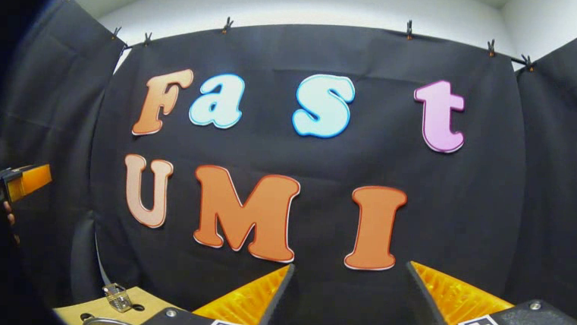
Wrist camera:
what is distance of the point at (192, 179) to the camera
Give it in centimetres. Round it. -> Approx. 73 cm.
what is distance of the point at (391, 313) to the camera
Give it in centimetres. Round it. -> Approx. 52 cm.
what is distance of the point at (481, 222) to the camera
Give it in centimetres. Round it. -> Approx. 53 cm.
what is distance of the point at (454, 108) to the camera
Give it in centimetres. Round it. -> Approx. 57 cm.
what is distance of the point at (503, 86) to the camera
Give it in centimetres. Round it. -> Approx. 54 cm.
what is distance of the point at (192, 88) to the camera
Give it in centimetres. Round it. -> Approx. 75 cm.
